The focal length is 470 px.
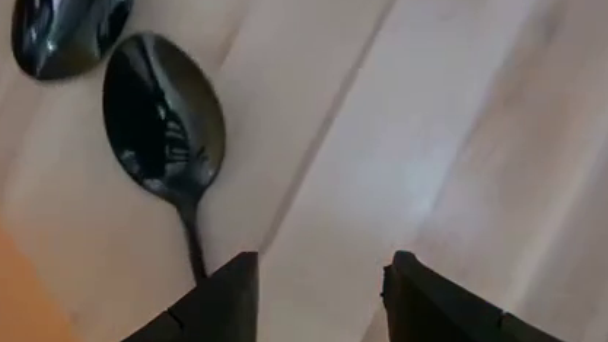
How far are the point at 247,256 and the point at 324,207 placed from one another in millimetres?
69

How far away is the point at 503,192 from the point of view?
0.169 meters

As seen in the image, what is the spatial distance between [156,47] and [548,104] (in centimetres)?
13.5

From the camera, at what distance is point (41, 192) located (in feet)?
0.527

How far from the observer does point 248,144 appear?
16.5 cm

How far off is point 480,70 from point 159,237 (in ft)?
0.417

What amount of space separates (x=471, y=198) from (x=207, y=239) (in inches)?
3.68

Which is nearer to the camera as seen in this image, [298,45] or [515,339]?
[515,339]

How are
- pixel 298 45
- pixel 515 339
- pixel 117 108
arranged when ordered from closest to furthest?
pixel 515 339, pixel 117 108, pixel 298 45

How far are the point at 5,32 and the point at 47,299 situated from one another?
0.096 metres

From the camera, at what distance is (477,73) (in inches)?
6.72

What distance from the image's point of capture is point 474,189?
16.9 cm

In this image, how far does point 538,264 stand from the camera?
169 millimetres

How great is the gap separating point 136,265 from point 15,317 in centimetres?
4.4

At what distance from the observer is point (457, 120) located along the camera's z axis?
0.170m

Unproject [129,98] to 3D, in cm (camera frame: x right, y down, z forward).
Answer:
(-5.5, -2.3, 14.5)

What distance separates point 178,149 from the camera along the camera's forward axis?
14.9 centimetres

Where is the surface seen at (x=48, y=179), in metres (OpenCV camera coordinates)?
(-0.090, 0.003, 0.161)

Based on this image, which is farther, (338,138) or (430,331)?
(338,138)

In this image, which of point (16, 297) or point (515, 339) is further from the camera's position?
point (16, 297)

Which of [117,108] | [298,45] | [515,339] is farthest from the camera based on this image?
[298,45]

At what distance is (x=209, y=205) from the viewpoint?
0.537 ft

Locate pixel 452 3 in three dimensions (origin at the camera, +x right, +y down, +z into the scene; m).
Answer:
(0.052, -0.059, 0.171)
